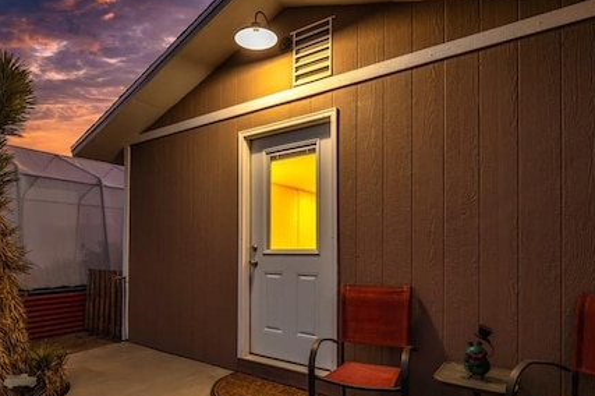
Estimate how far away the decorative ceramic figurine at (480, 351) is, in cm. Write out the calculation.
Opposite edges: (481, 324), (476, 378)
Physical size ≈ 30.2 cm
Size in the image = √((481 − 476)² + (378 − 324)²) = 54 px
Focal length ≈ 330 px
Distance from the camera = focal length × physical size ÷ size in the image = 330 × 30.2 ÷ 54 = 184.6 cm
